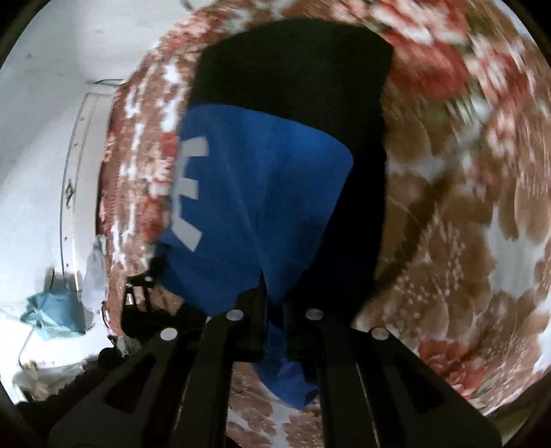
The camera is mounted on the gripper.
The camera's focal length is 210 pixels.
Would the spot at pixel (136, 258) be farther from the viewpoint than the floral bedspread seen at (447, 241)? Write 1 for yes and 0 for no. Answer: 1
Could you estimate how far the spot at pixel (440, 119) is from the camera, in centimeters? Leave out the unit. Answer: 17.4
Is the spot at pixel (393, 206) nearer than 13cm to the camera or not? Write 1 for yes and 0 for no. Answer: 0
